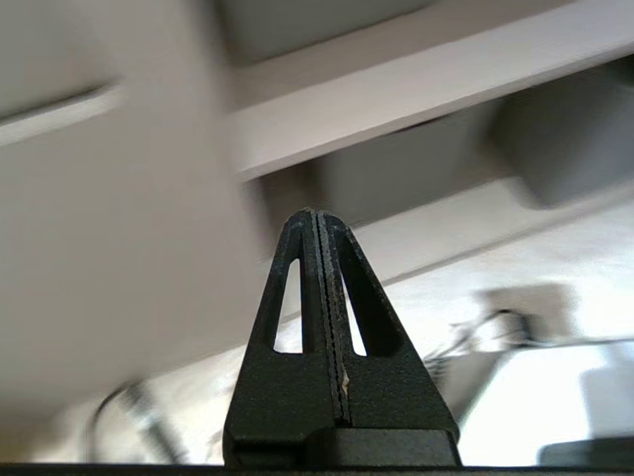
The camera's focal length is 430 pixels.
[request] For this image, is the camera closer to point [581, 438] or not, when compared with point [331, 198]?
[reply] yes
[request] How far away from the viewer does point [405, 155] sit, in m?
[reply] 0.61 m
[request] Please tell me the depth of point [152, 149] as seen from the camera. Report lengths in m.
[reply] 0.27 m
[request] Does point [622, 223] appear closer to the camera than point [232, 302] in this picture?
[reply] no
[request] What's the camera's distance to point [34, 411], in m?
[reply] 0.62 m
